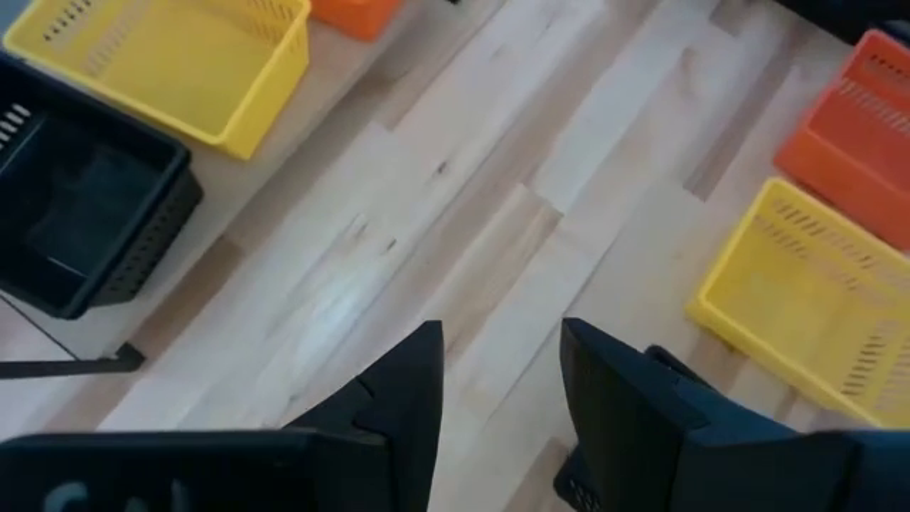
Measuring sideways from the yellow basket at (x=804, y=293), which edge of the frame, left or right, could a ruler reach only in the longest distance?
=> left
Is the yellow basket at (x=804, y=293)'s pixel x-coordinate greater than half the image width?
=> yes
